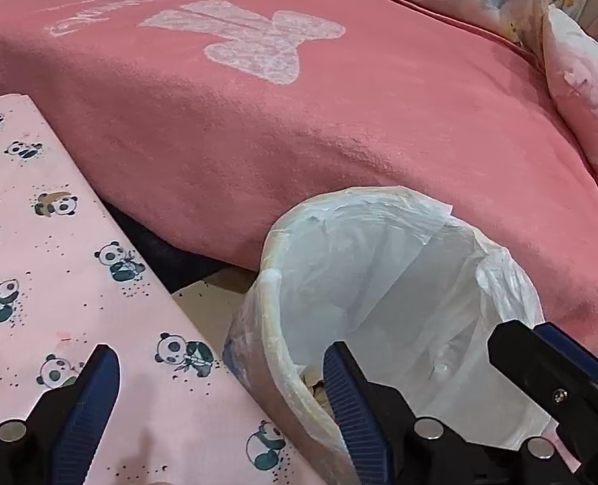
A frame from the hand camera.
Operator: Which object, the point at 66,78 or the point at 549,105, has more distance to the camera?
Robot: the point at 549,105
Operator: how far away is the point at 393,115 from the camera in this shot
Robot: 0.405m
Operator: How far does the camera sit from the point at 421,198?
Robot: 0.354m
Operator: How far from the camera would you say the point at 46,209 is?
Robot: 0.259m
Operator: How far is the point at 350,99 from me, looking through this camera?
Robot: 0.402m
